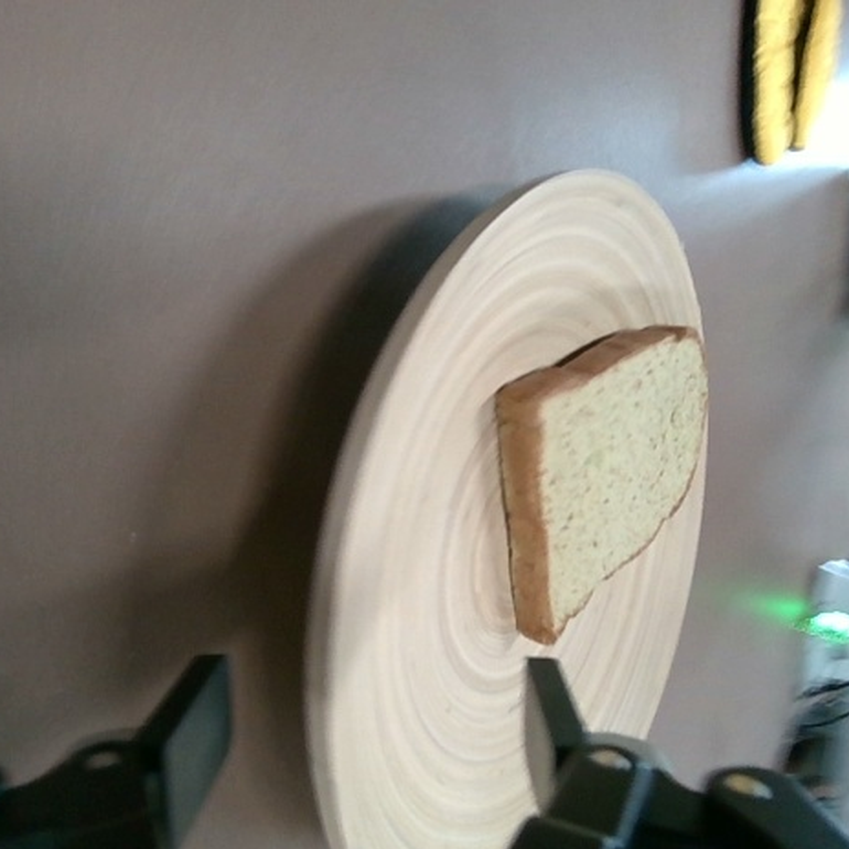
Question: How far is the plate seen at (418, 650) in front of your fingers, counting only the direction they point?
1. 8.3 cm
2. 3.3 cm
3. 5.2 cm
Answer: 1

